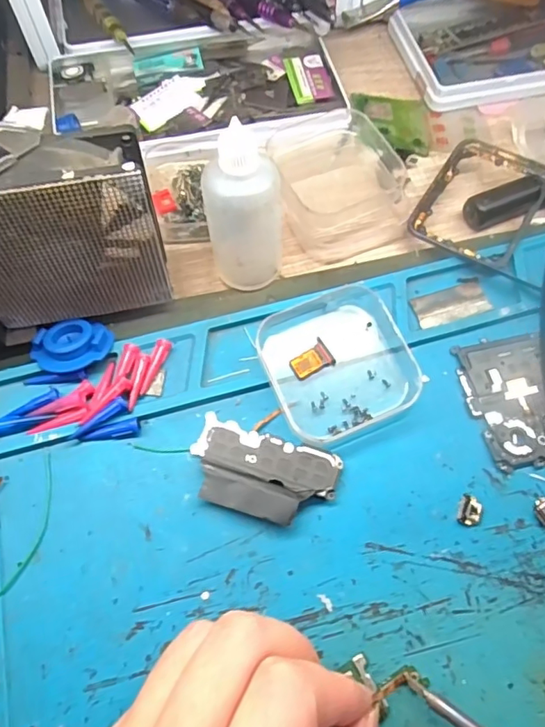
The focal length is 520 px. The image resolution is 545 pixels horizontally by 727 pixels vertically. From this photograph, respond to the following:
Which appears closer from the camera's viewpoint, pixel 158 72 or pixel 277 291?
pixel 277 291

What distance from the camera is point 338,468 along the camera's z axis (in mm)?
221

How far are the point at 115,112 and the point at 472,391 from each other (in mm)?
263

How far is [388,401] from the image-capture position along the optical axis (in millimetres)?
236

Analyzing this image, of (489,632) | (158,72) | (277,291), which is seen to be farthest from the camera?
(158,72)

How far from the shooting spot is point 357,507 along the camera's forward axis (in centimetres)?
21.7

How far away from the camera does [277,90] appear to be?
32.8 cm

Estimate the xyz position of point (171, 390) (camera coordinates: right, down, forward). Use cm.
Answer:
(-4.7, 1.2, 23.9)

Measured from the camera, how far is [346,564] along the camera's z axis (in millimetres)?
208

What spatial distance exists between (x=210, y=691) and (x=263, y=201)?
181 millimetres

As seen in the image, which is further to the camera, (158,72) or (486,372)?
(158,72)

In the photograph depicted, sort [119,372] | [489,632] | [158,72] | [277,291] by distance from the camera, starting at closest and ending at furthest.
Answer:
[489,632], [119,372], [277,291], [158,72]

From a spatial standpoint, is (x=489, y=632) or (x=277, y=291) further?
(x=277, y=291)

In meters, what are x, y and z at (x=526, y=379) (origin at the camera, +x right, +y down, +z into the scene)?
(0.118, 0.008, 0.240)

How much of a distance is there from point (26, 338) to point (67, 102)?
17.3cm

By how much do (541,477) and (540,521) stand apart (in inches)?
0.75

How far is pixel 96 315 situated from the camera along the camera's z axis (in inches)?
9.88

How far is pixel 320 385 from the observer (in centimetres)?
23.8

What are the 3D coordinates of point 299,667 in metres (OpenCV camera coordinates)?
(0.008, 0.087, 0.147)

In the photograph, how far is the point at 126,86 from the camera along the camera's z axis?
1.101 ft

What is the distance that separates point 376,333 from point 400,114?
0.17 meters

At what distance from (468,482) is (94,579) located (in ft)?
0.52

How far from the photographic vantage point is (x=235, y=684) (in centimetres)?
14.4
